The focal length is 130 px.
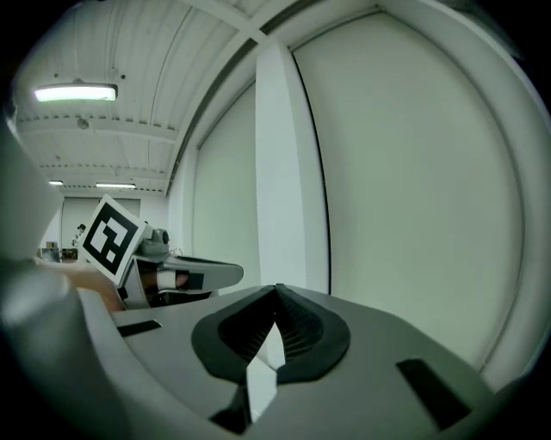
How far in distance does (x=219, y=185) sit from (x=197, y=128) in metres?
1.105

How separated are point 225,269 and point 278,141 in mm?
458

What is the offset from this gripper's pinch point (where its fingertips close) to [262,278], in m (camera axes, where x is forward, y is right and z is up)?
(0.368, -0.048, -0.170)

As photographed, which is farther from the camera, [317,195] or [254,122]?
[254,122]

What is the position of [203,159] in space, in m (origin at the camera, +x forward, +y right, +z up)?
(1.535, -0.985, 0.824)

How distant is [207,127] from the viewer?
141.0 centimetres

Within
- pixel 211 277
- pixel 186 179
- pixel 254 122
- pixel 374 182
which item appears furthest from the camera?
pixel 186 179

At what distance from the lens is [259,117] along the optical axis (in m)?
0.520

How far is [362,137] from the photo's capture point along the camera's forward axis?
0.384m

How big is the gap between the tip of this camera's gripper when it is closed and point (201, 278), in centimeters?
9.3

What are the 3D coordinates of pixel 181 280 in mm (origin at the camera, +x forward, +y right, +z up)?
(127, -114, -72)

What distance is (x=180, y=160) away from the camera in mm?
2145

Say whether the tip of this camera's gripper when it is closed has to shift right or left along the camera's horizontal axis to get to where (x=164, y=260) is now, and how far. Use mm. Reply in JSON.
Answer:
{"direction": "left", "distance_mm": 135}

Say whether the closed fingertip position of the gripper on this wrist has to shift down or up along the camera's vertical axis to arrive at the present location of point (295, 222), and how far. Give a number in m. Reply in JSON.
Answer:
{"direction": "up", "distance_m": 0.047}

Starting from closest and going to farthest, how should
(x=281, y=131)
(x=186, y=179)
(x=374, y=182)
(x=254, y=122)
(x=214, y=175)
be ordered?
1. (x=374, y=182)
2. (x=281, y=131)
3. (x=254, y=122)
4. (x=214, y=175)
5. (x=186, y=179)

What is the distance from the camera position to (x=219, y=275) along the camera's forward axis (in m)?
0.156

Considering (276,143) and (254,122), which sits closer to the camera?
(276,143)

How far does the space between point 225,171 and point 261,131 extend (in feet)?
2.181

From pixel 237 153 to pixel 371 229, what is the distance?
3.328 ft

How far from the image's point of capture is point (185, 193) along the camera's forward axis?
163.2 cm

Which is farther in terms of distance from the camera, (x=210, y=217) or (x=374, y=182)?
(x=210, y=217)

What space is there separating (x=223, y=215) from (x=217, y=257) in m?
0.411

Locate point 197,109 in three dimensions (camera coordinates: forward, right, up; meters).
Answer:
(1.206, -1.005, 1.412)

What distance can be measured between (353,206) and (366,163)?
161 mm

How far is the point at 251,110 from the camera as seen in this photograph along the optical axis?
33.24 inches

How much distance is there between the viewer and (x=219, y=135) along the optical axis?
123.5 cm

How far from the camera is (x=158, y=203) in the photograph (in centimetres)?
416.2
